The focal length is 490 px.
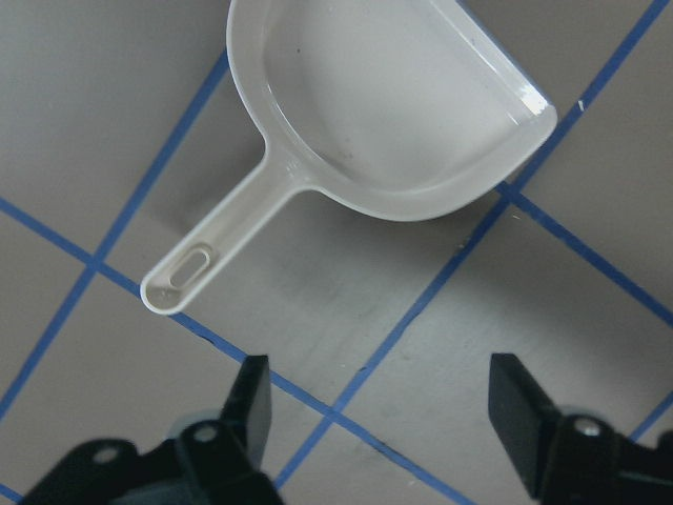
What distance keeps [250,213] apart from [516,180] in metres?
0.209

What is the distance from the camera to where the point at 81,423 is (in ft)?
1.415

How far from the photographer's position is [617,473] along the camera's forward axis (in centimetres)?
8.7

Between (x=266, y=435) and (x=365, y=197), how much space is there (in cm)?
26.8

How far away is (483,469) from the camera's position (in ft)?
1.473

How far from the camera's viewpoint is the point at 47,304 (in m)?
0.406

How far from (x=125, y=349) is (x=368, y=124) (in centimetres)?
27.5

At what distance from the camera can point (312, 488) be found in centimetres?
45.0

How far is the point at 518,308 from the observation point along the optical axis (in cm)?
41.4

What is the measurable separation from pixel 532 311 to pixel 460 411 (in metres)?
0.109

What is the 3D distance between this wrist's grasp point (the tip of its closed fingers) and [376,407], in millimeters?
291

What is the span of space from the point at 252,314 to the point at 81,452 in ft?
1.028

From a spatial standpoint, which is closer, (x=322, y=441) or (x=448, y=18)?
(x=448, y=18)

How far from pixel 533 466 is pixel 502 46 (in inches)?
13.06

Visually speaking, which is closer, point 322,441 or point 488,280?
point 488,280

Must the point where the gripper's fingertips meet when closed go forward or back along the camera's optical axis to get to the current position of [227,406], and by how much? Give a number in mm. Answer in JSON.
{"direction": "back", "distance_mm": 41}

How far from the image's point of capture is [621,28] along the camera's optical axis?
1.199 ft

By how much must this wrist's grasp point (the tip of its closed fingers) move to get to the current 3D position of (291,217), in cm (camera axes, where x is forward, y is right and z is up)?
(23.4, -5.4, 6.6)

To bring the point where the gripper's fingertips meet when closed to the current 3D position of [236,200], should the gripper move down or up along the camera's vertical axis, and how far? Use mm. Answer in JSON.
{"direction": "up", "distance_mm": 74}

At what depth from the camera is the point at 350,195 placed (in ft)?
1.267

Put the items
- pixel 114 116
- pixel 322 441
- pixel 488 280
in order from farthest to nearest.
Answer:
pixel 322 441 > pixel 488 280 > pixel 114 116

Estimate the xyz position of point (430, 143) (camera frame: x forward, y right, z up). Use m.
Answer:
(0.379, 0.066, 0.083)

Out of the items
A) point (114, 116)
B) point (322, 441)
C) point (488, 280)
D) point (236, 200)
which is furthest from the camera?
point (322, 441)

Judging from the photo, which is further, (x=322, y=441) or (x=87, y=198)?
(x=322, y=441)

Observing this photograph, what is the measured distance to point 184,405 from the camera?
429mm

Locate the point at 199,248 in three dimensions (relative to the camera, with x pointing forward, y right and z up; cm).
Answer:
(34.4, -10.2, 0.2)

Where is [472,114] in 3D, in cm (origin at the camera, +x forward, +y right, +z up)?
(37.4, 9.7, 10.4)
